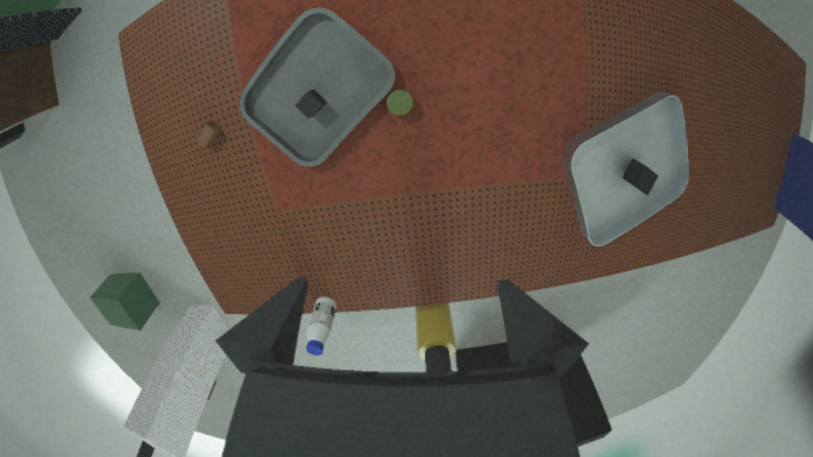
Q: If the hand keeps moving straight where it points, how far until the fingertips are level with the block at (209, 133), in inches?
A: 10.8 inches
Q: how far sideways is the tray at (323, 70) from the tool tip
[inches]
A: left: 4.2 inches
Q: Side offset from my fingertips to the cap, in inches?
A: left: 0.2 inches
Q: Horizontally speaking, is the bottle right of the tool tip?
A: no
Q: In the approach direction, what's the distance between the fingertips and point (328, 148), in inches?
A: 10.9 inches
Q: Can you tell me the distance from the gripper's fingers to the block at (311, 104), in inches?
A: 11.7 inches
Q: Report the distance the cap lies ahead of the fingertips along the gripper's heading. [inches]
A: 11.0 inches
